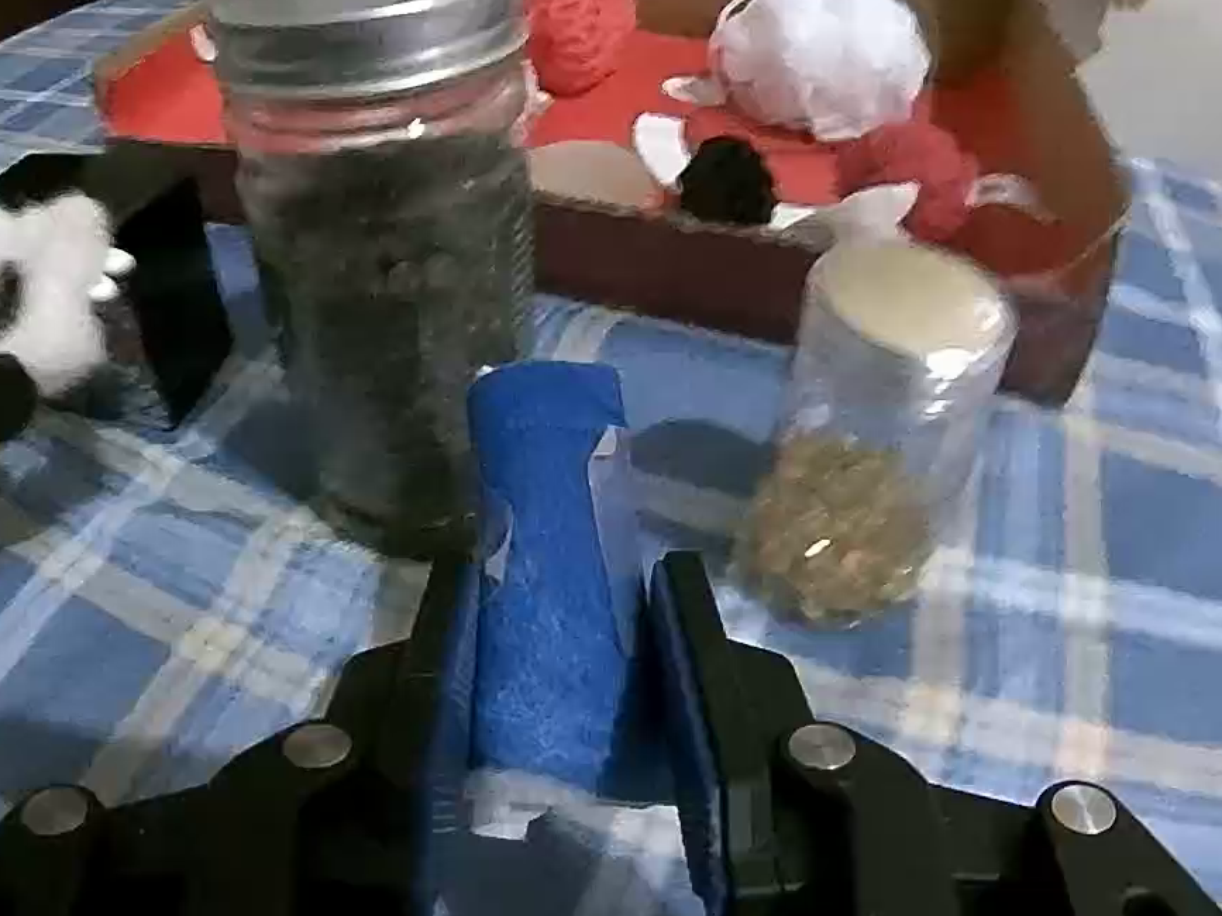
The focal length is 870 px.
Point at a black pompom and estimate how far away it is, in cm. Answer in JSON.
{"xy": [727, 181], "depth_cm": 28.2}
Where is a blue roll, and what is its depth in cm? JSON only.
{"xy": [564, 708], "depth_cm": 10.1}
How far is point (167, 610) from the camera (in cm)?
18.2
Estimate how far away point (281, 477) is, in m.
0.22
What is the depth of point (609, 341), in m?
0.25
